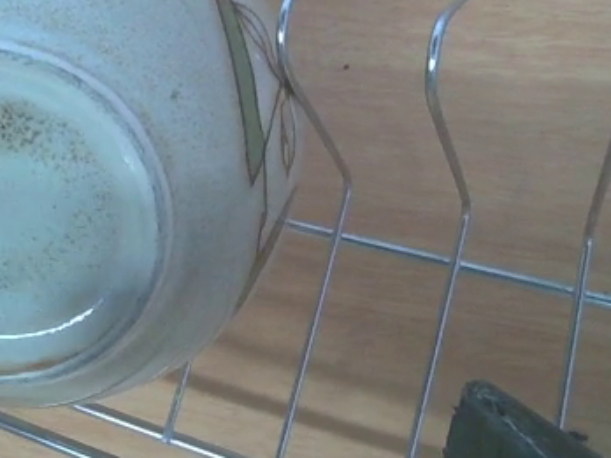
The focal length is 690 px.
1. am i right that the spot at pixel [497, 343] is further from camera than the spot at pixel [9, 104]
Yes.
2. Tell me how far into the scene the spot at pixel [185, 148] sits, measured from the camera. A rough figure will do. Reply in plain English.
Approximately 11 cm.
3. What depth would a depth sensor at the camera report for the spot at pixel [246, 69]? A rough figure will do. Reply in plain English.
Somewhere near 12 cm.
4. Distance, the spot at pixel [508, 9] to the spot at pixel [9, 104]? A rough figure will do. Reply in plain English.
Roughly 18 cm in a straight line.
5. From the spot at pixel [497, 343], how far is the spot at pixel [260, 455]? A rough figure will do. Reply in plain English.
Somewhere around 7 cm.
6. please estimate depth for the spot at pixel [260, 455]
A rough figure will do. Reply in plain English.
I'd estimate 20 cm.
